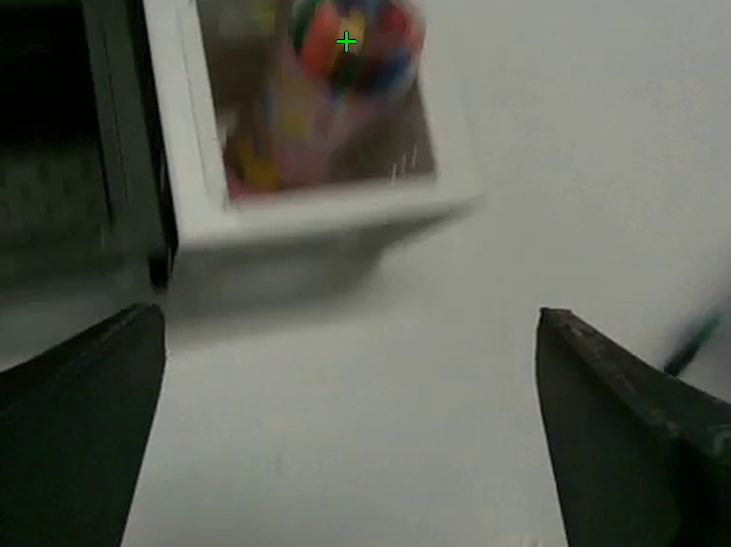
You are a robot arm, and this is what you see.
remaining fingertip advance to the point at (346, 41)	4.7 inches
